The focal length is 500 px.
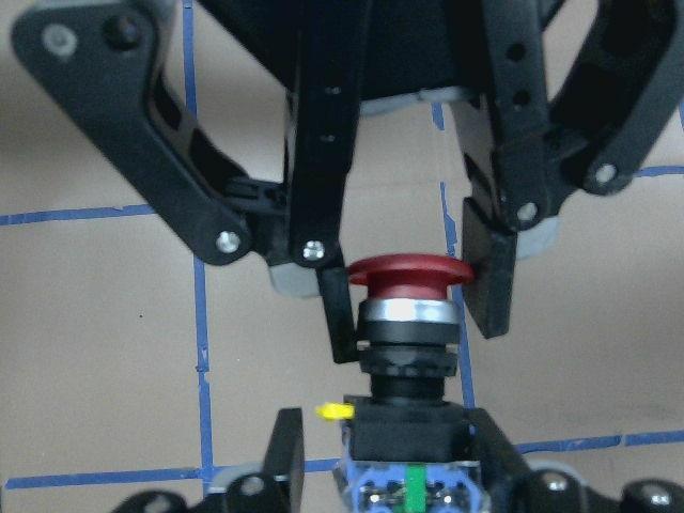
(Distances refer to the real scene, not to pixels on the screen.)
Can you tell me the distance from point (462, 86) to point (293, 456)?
0.315 ft

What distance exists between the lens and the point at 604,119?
11.4 centimetres

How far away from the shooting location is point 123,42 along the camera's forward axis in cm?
8.8

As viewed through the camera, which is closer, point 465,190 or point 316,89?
point 316,89

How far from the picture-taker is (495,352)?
45.3 centimetres

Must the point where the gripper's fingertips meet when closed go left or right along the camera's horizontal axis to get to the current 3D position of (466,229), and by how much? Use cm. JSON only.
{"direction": "right", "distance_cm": 2.4}

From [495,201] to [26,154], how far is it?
0.515m

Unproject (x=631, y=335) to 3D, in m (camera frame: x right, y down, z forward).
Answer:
(0.261, 0.071, 0.452)

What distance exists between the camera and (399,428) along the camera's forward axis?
0.432 ft

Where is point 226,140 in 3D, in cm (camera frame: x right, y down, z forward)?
(-11.5, -11.3, 48.5)

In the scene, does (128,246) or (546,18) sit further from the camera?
(128,246)

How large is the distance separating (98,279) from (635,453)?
0.515 meters

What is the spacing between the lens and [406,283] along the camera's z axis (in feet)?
0.462

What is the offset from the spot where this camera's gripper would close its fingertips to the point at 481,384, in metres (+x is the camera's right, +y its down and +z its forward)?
(0.112, 0.058, 0.289)

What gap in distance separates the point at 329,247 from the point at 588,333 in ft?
1.355

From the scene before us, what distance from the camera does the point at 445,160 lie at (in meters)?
0.477

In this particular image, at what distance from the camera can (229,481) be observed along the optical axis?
11.1 centimetres

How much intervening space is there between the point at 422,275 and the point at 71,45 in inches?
3.86

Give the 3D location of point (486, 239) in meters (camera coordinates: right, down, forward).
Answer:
(0.037, -0.004, 0.129)

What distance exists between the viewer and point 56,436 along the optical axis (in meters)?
0.453

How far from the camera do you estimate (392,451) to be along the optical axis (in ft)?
0.425

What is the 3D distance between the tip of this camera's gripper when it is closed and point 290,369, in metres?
0.305

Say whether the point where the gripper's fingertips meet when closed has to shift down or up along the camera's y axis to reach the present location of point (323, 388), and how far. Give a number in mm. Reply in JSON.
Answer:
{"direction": "down", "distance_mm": 63}

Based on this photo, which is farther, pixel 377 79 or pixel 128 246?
pixel 128 246

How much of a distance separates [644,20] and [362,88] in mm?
63
